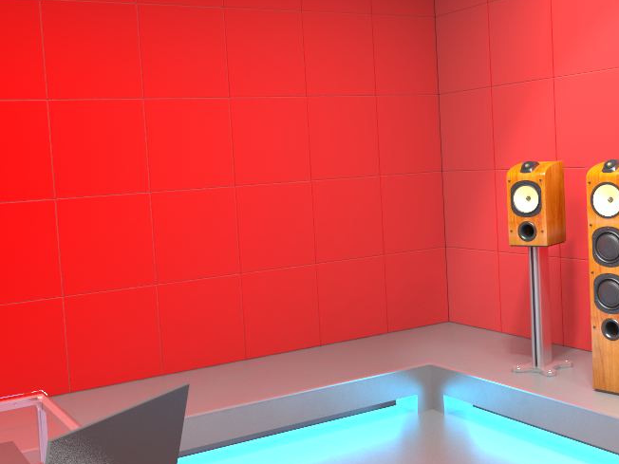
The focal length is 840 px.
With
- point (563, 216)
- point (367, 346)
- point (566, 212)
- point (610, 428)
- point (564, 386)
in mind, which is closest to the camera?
point (610, 428)

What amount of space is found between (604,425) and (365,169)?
2.25 m

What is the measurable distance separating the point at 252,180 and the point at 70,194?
40.6 inches

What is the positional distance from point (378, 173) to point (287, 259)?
32.6 inches

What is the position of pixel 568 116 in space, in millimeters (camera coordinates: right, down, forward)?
(1404, -629, 4544)

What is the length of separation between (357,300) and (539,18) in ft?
6.47

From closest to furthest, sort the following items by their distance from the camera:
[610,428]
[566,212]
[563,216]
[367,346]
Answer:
[610,428] < [563,216] < [566,212] < [367,346]

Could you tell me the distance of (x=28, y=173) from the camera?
4199mm

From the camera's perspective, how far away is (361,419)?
4431 millimetres

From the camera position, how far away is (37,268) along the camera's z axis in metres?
4.24

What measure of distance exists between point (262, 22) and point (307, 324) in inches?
70.6

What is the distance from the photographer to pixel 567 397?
377cm

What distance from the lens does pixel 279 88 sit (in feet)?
16.0

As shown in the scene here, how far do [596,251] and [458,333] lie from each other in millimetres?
1601

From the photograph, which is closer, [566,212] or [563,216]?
[563,216]

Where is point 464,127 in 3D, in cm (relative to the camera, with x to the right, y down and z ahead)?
(98, -66, 528)

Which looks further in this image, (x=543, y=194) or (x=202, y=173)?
(x=202, y=173)

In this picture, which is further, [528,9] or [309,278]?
[309,278]

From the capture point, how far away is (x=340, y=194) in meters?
5.12

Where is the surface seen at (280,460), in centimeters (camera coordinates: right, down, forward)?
(-13, 105, 390)

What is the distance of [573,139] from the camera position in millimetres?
4527

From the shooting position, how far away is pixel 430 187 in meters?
5.47

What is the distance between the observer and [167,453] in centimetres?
156
